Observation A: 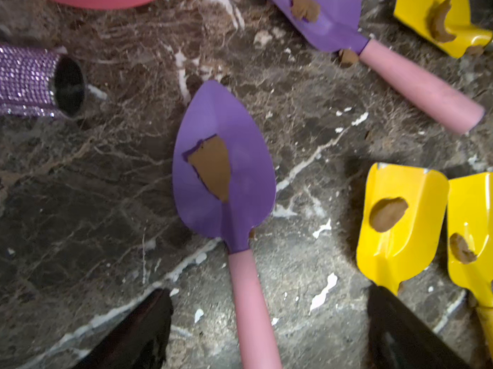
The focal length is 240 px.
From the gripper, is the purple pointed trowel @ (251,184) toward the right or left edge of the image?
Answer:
Left
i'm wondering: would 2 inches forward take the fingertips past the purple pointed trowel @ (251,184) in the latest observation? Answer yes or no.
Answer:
No
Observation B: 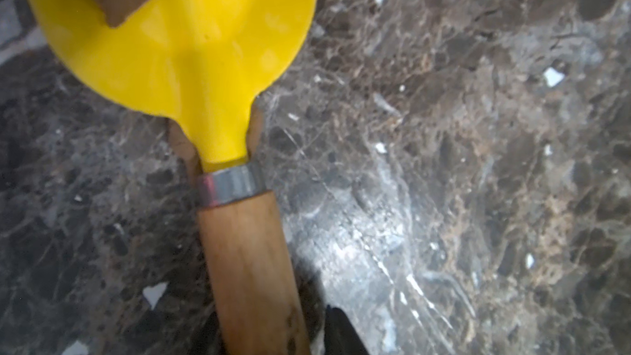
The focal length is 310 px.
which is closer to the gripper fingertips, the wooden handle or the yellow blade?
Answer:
The wooden handle
